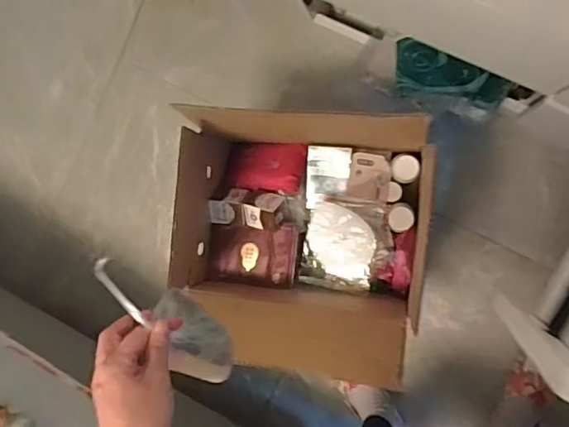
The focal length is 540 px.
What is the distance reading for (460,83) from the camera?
824 millimetres

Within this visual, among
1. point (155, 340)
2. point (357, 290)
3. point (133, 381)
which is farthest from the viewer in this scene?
point (357, 290)

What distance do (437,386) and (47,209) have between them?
0.884m

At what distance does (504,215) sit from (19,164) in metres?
0.992

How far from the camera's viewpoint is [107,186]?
1.163 meters

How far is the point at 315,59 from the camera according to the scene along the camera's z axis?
43.20 inches

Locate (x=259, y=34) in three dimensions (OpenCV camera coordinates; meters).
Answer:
(-0.051, -0.361, 1.098)

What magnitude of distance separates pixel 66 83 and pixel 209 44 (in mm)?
322

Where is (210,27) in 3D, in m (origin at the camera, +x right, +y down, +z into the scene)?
(-0.150, -0.375, 1.101)

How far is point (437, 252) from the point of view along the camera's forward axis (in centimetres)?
104.7

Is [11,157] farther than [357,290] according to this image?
Yes

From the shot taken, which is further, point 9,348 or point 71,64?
point 71,64

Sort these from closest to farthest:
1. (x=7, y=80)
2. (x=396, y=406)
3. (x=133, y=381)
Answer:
(x=133, y=381) < (x=396, y=406) < (x=7, y=80)

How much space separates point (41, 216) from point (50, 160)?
4.77 inches

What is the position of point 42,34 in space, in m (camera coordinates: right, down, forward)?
(-0.515, -0.381, 1.159)

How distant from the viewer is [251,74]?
3.692 feet

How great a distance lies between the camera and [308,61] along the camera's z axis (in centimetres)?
110.3

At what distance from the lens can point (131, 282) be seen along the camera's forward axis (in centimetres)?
118.4

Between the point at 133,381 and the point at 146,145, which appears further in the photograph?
the point at 146,145

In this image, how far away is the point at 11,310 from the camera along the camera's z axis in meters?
1.085

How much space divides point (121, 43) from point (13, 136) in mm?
312

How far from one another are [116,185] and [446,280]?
0.705 meters

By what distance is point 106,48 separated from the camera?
3.734 feet
